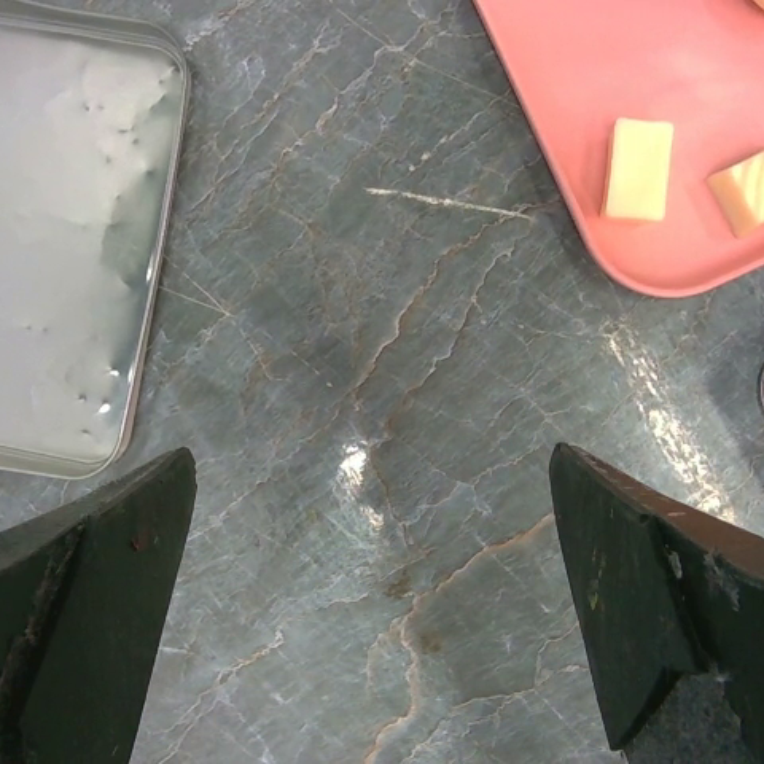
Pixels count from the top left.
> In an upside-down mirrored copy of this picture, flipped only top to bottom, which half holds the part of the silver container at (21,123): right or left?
Left
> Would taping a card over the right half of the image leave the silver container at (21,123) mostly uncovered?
Yes
